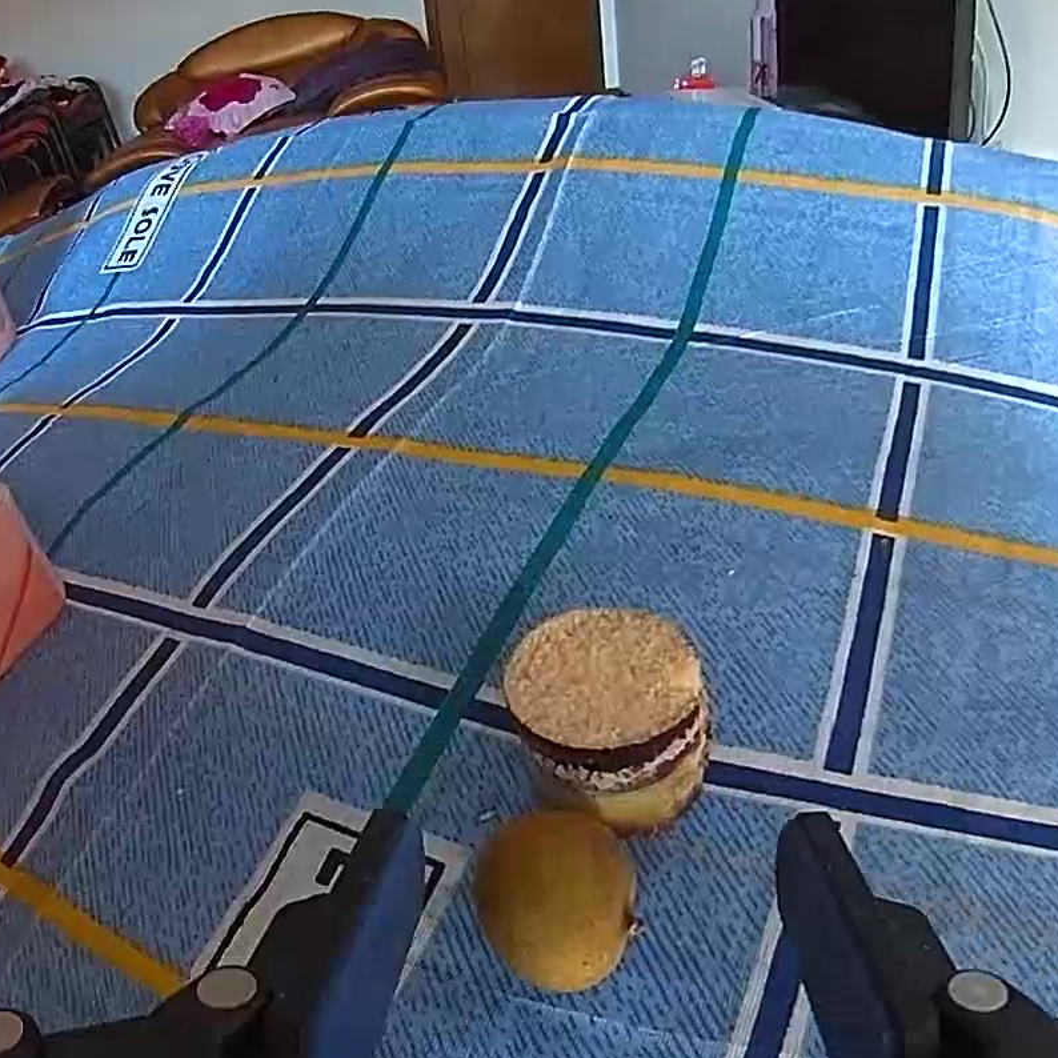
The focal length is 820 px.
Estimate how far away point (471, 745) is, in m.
0.160
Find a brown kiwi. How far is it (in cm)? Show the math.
Pixel: (560, 901)
Opposite edges: (469, 897), (637, 897)
Size in pixels = 637 - 469 = 168 px
Actual size ≈ 2.6 cm
Depth = focal length · actual size / size in pixels = 820 · 2.6 / 168 = 12.7 cm
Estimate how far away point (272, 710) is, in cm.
16.7
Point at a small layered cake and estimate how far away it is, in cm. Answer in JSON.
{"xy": [609, 721], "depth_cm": 12.7}
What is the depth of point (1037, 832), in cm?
13.3
